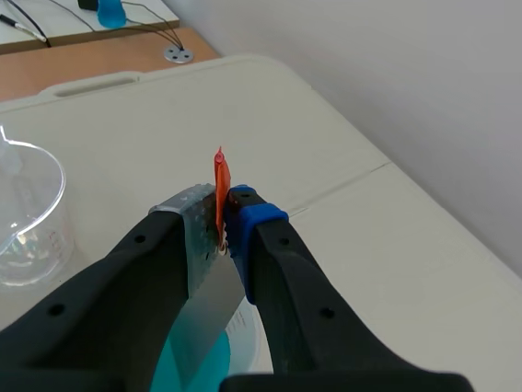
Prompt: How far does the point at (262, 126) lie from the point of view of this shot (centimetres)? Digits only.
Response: 45.2

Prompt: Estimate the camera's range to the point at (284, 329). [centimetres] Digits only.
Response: 7.3

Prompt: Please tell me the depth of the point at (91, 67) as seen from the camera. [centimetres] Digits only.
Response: 79.9

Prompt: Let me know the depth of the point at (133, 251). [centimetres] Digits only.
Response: 8.3

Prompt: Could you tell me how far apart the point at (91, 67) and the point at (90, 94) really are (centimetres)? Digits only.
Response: 44.8

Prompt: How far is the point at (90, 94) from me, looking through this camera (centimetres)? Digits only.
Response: 42.5

